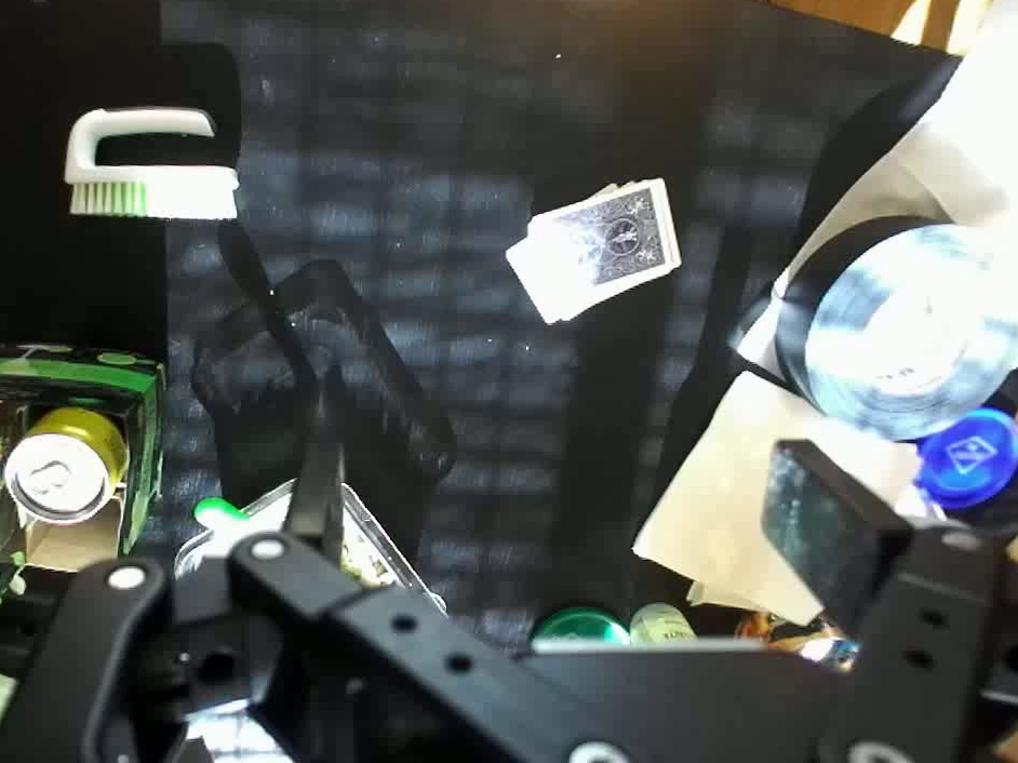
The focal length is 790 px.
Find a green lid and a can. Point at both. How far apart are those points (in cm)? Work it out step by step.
Green lid: at (580, 624), depth ~ 66.0 cm
Can: at (66, 462), depth ~ 43.0 cm
Difference across the image ~ 36.5 cm
Depth difference = 66.0 - 43.0 = 23.0 cm
Straight-line distance = sqrt(difference across the image**2 + depth difference**2) = sqrt(36.5**2 + 23.0**2) = 43.1 cm
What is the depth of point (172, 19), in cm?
50.8
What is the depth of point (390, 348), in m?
0.589
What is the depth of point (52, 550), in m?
0.505
